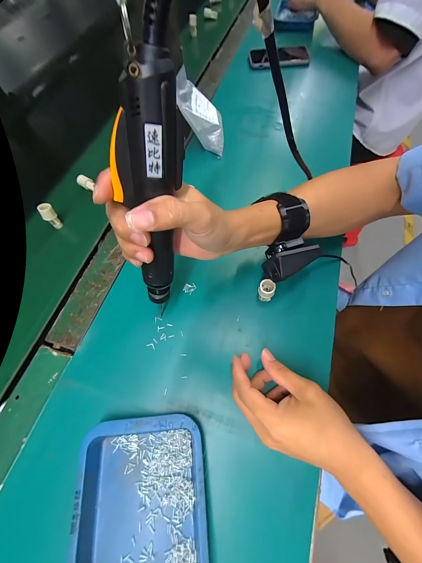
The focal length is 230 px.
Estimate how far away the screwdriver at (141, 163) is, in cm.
19.0
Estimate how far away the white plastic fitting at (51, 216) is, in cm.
37.1
